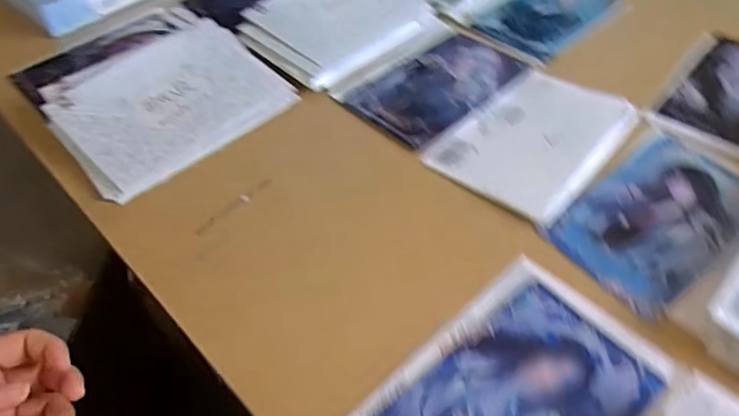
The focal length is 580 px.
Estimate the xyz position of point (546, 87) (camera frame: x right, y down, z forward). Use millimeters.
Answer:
(174, -118, 549)

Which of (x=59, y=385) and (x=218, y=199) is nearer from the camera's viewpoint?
(x=59, y=385)

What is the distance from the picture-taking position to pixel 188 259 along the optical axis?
18.05 inches

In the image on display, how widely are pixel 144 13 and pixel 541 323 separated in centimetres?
60.4

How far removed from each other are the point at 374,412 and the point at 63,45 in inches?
22.51

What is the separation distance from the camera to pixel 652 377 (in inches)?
14.05

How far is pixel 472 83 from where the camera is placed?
564 millimetres

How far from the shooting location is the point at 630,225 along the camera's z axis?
1.427ft

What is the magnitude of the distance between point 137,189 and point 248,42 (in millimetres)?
221

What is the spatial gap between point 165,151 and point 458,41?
12.64 inches

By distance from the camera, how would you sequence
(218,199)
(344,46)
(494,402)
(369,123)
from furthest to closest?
(344,46), (369,123), (218,199), (494,402)

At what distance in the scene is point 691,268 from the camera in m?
0.41

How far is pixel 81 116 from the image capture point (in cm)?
55.1

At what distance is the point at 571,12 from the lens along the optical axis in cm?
63.9

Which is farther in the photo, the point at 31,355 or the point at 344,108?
the point at 344,108

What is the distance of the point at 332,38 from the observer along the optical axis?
0.62 m

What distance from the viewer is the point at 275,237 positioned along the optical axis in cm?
47.7

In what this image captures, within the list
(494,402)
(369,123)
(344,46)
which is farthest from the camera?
(344,46)

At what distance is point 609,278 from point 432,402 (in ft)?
0.52

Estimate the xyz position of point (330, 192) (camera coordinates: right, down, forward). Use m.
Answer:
(-0.033, -0.014, 0.504)

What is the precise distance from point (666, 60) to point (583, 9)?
4.32 inches

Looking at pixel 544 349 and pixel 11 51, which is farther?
pixel 11 51

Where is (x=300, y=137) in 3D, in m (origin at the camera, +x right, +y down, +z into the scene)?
(-0.064, -0.066, 0.543)
